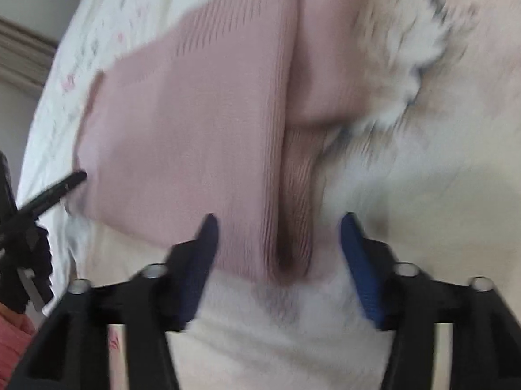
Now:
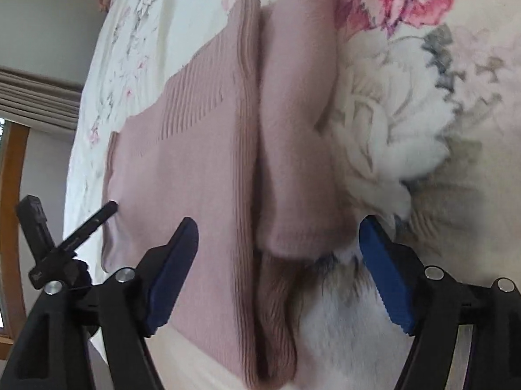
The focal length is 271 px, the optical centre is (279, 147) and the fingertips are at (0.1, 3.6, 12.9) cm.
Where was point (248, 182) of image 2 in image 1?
[285, 70]
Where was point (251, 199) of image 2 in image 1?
[287, 85]
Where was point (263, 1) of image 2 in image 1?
out of view
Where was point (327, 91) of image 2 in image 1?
[356, 11]
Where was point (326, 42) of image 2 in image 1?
out of view
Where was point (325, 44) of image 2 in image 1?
out of view
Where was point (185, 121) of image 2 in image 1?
[209, 36]
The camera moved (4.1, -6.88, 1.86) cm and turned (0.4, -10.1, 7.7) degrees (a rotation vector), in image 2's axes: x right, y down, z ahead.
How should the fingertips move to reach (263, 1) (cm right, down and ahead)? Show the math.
Same point in image 1: out of view, so can't triangulate
Depth: about 21.0 cm
Right of the camera: about -1.4 cm
Down from the camera: about -12.6 cm
Offset = (right, down, depth) - fingertips = (-1.4, -12.6, 21.0) - (0.1, 3.6, 12.9) = (-1.5, -16.2, 8.1) cm
Between the fingers? no
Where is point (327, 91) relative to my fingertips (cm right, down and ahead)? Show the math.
Same point in image 1: (356, 11)
Lens distortion: too large to triangulate
Depth: about 12.6 cm
Right of the camera = (x - centre x) * depth / focal length = (327 - 279) * 12.6 / 271 = 2.2 cm
Down from the camera = (y - centre y) * depth / focal length = (91 - 147) * 12.6 / 271 = -2.6 cm
Offset = (right, down, depth) - fingertips = (2.2, -2.6, 12.6) - (0.1, 3.6, 12.9) = (2.1, -6.2, -0.3) cm
Between the fingers? no
